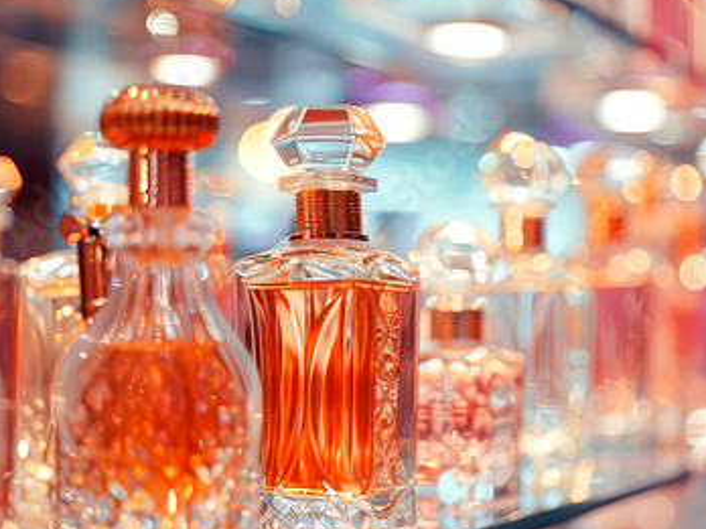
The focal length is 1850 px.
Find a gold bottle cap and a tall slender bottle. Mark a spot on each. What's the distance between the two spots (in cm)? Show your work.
Gold bottle cap: pixel (161, 138), depth: about 52.7 cm
Tall slender bottle: pixel (157, 398), depth: about 51.8 cm
Offset across the image: about 7.3 cm
Depth offset = 52.7 - 51.8 = 0.9 cm
Straight-line distance = sqrt(offset across the image^2 + depth offset^2) = sqrt(7.3^2 + 0.9^2) = 7.4 cm
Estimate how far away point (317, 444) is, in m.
0.587
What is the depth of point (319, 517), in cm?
58.4
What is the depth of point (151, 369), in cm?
52.2
